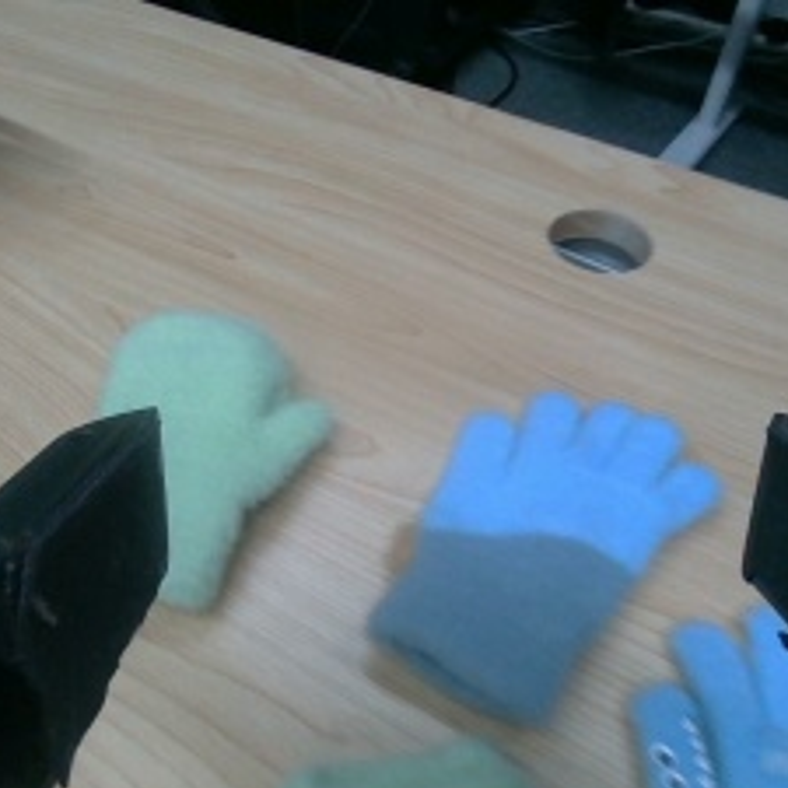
Is the grey cuff at pixel column 499, row 607 too wide for a 10 cm grip? Yes or no?
no
answer left or right: which way must the blue glove at pixel column 565, row 499 move to be horizontally centred in the image?
left
Would the blue glove at pixel column 565, row 499 be narrow enough to fit between fingers spread 10 cm apart? Yes or no?
yes
